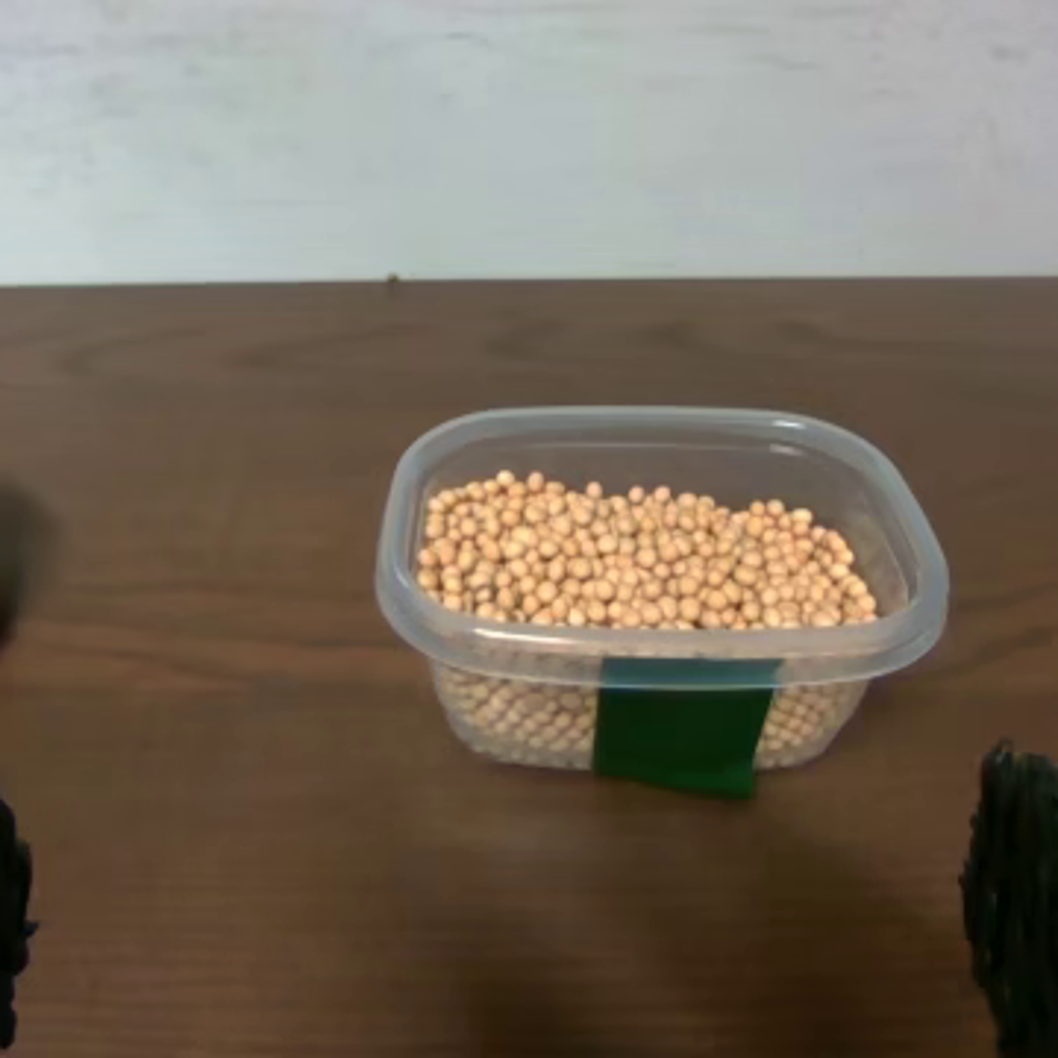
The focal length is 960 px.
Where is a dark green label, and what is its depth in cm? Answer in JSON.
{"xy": [680, 730], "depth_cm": 27.3}
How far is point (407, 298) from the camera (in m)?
0.588
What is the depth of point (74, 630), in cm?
36.0
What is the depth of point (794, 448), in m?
0.321
